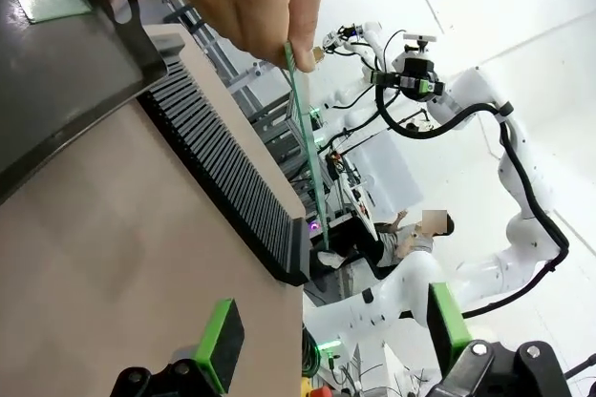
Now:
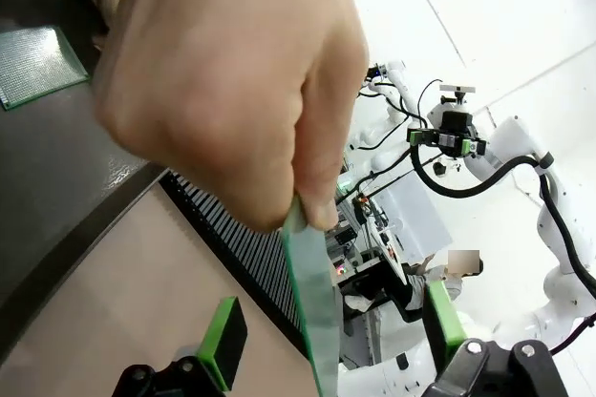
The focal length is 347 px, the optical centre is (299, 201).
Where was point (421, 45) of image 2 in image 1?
[400, 9]
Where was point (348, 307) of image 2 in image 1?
[320, 264]
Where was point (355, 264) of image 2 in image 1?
[328, 220]
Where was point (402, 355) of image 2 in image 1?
[368, 290]
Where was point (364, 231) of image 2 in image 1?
[336, 187]
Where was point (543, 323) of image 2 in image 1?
[505, 265]
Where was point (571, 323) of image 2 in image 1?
[533, 268]
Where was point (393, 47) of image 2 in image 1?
[371, 10]
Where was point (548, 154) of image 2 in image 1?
[508, 103]
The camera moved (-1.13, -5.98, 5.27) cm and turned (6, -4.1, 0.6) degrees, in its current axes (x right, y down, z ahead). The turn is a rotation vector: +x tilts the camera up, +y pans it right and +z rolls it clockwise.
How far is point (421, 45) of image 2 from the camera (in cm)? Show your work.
In image 1: (400, 9)
Lens distortion: too large to triangulate
Estimated depth ≈ 351.6 cm
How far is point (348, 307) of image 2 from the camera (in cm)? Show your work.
In image 1: (320, 264)
Lens distortion: small
Corrected for the turn = (320, 264) rotated by (-6, 4.1, -0.6) degrees = (347, 303)
Parallax in y = 303 - 307 = -4 px, too small to triangulate
Estimated depth ≈ 301.5 cm
